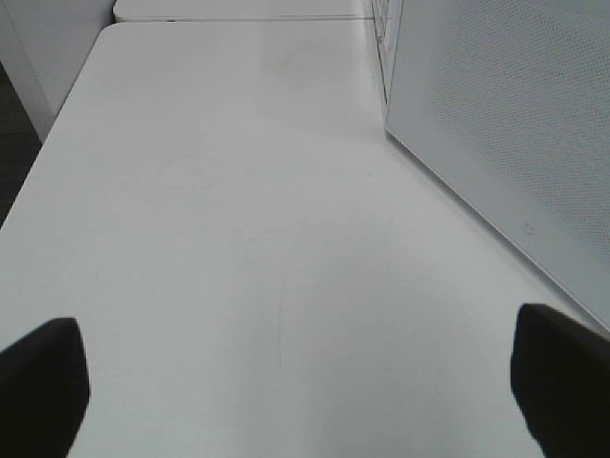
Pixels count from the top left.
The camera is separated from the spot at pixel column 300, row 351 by 15.5 in.
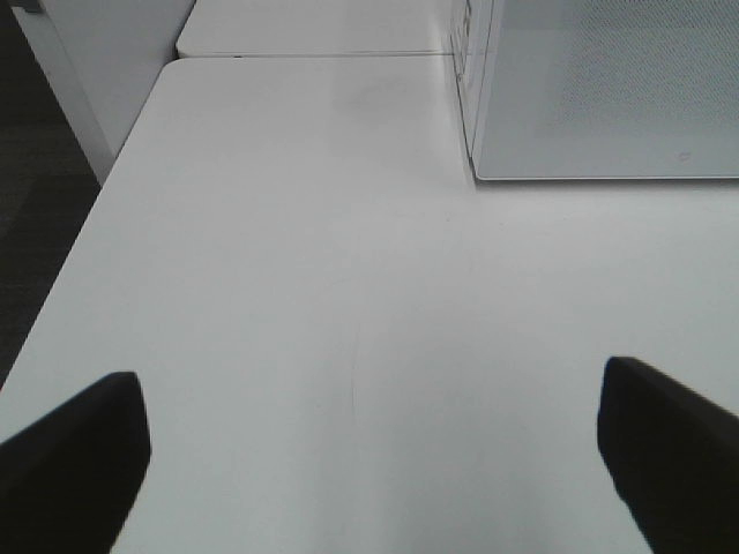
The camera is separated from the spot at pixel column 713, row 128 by 19.1 in.
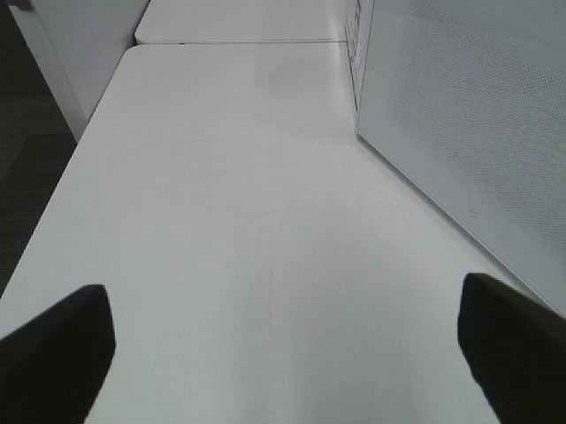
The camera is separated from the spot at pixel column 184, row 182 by 19.8 in.
